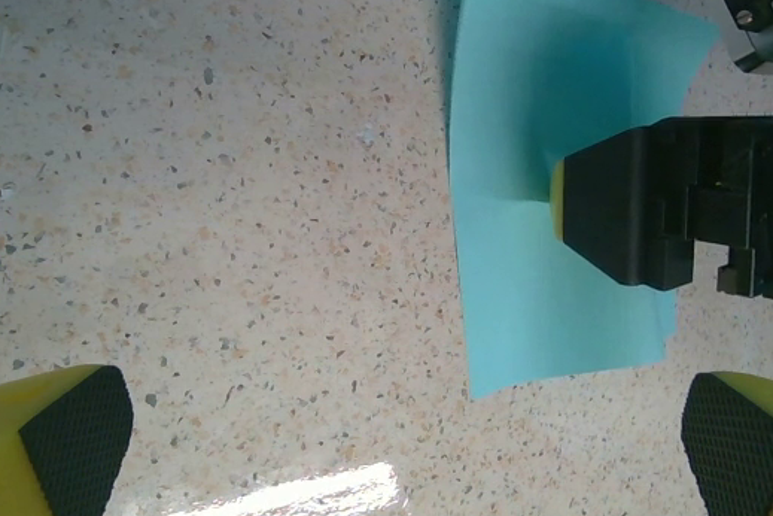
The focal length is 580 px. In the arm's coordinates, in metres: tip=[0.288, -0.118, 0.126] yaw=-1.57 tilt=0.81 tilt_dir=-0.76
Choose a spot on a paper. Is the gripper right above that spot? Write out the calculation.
Paper: at (568, 60)
Spot straight below the gripper: (197, 311)
Gap right in the image: about 0.182 m
Gap up in the image: about 0.114 m
Image right, in the arm's axes = (cos(yaw), sin(yaw)) = (cos(-1.57), sin(-1.57)) = (0.001, -1.000)
Image up, in the arm's axes = (-sin(yaw), cos(yaw)) = (1.000, 0.001)
Move = gap right * image right + gap up * image up = 0.182 * (0.001, -1.000) + 0.114 * (1.000, 0.001) = (0.114, -0.182) m
New position = tip + move = (0.288, -0.118) + (0.114, -0.182) = (0.402, -0.300) m
Distance to move = sqrt(0.114^2 + (-0.182)^2) = 0.215 m
Lined up (within 0.02 m)? 0.215 >= 0.02, so no
